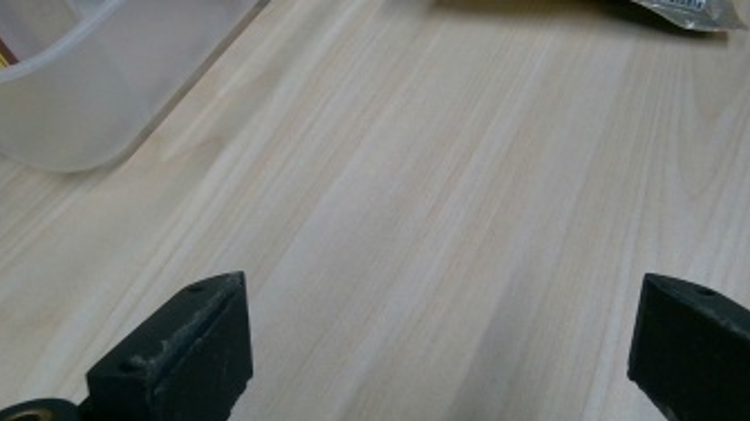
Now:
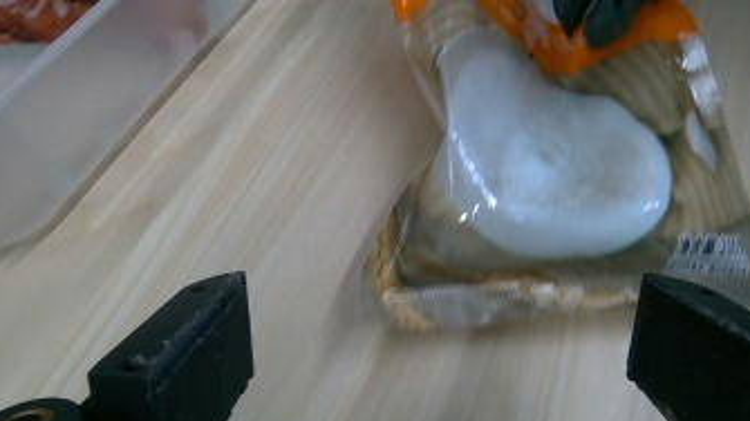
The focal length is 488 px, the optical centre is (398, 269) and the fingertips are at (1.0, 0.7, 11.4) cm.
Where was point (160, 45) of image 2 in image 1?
out of view
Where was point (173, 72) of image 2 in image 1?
[239, 15]
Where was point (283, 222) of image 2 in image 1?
[344, 159]
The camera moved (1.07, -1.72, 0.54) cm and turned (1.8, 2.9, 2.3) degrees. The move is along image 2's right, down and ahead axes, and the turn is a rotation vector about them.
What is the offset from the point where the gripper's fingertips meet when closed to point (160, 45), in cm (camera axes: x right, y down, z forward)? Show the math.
Same point in image 1: out of view, so can't triangulate
Depth ≈ 18.1 cm
Right of the camera ≈ -9.0 cm
Down from the camera ≈ -8.4 cm
Offset = (right, down, depth) - fingertips = (-9.0, -8.4, 18.1) - (1.0, 0.7, 11.4) = (-10.0, -9.1, 6.7) cm
Would closing now pinch that exact spot? no
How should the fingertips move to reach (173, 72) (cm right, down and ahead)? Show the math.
Same point in image 1: (239, 15)
Lens distortion: small
With the camera's turn undone = (239, 15) rotated by (-1.8, -2.9, -2.3) degrees = (204, 37)
Shift in y = 37 - 72 = -35 px
Pixels from centre = 37 - 269 = -232 px
Depth = (focal length × move down - pixels from centre × move ahead) / shift = (488 × (-1.72) - (-232) × 0.54) / (-35) = (-839.36 - (-125.28)) / (-35) = -714.08 / (-35) = 20.4 cm
Right of the camera = (x - centre x) × depth / focal length = (173 - 398) × 20.4 / 488 = -9.4 cm
Down from the camera = (y - centre y) × depth / focal length = (72 - 269) × 20.4 / 488 = -8.2 cm
Offset = (right, down, depth) - fingertips = (-9.4, -8.2, 20.4) - (1.0, 0.7, 11.4) = (-10.4, -8.9, 9.0) cm
Would closing now pinch that exact spot? no
